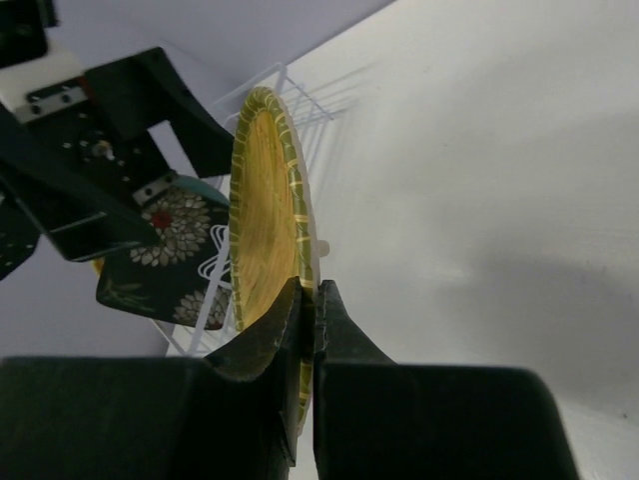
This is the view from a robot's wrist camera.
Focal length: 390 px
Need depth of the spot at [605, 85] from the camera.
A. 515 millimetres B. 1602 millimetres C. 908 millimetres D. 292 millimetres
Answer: D. 292 millimetres
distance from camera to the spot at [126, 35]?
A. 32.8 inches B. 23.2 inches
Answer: A. 32.8 inches
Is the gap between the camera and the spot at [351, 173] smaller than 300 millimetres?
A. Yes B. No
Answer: B. No
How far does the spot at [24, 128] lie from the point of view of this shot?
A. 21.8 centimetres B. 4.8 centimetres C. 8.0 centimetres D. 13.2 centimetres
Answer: A. 21.8 centimetres
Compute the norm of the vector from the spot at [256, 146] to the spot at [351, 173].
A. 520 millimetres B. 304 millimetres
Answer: B. 304 millimetres
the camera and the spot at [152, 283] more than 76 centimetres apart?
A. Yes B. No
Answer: B. No
